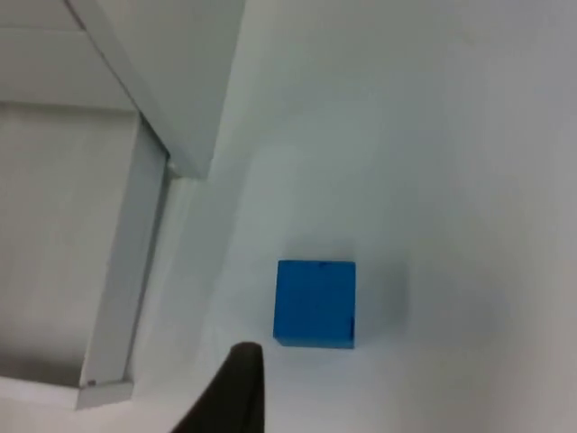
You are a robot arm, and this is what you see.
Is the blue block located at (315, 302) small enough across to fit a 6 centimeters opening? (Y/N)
Y
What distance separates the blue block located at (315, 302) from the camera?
34.2 centimeters
